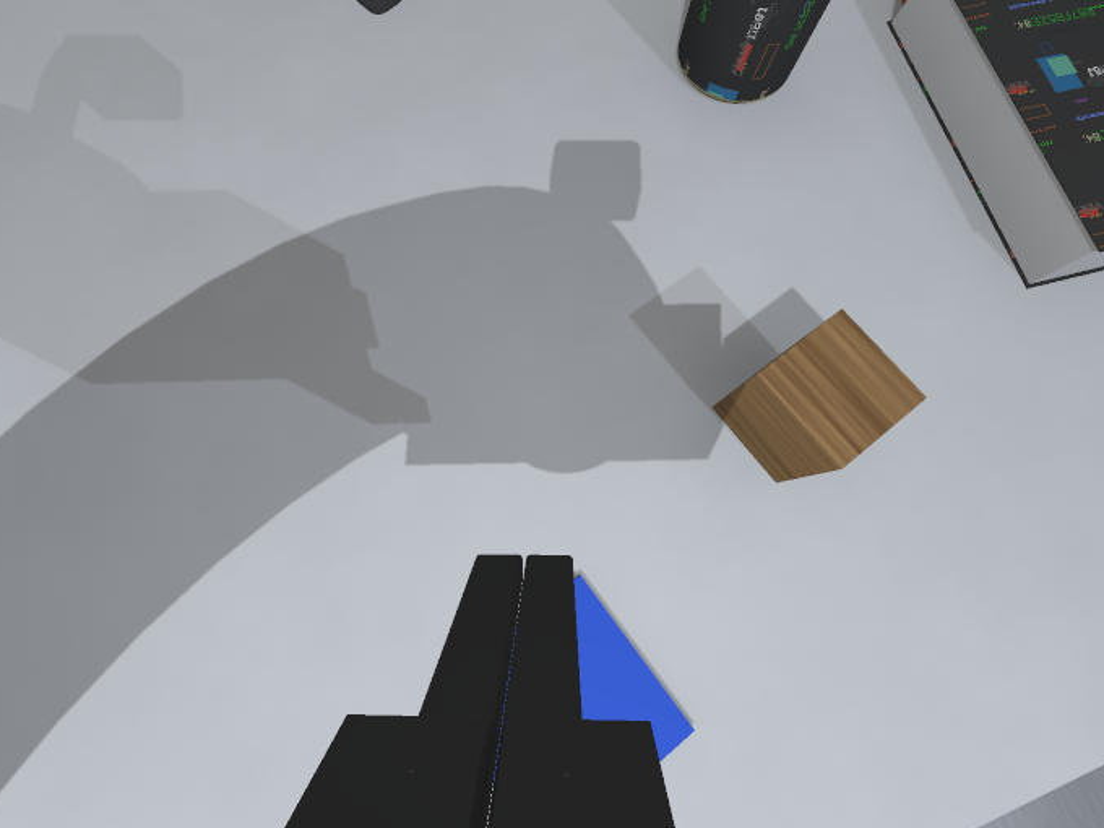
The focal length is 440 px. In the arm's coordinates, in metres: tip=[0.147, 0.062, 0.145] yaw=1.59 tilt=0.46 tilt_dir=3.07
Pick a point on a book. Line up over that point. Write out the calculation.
Book: pixel (1035, 120)
Going straight down, the gripper lands at: (529, 555)
Error right in the picture: about 0.243 m
Error up in the picture: about 0.207 m
Picture right, in the arm's axes = (cos(yaw), sin(yaw)) = (cos(1.59), sin(1.59)) = (-0.019, 1.000)
Picture up, in the arm's axes = (-sin(yaw), cos(yaw)) = (-1.000, -0.019)
Move = error right * picture right + error up * picture up = 0.243 * (-0.019, 1.000) + 0.207 * (-1.000, -0.019) = (-0.212, 0.239) m
Target = tip + move = (0.147, 0.062) + (-0.212, 0.239) = (-0.065, 0.301) m
Distance to move = sqrt((-0.212)^2 + 0.239^2) = 0.319 m
Lined up already (within 0.02 m)? 0.319 >= 0.02, so no
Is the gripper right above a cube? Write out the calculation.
Cube: pixel (819, 401)
Going straight down, the gripper lands at: (529, 555)
Error right in the picture: about 0.109 m
Error up in the picture: about 0.059 m
Picture right, in the arm's axes = (cos(yaw), sin(yaw)) = (cos(1.59), sin(1.59)) = (-0.019, 1.000)
Picture up, in the arm's axes = (-sin(yaw), cos(yaw)) = (-1.000, -0.019)
Move = error right * picture right + error up * picture up = 0.109 * (-0.019, 1.000) + 0.059 * (-1.000, -0.019) = (-0.061, 0.108) m
Target = tip + move = (0.147, 0.062) + (-0.061, 0.108) = (0.086, 0.170) m
Distance to move = sqrt((-0.061)^2 + 0.108^2) = 0.124 m
Lined up (within 0.02 m)? 0.124 >= 0.02, so no
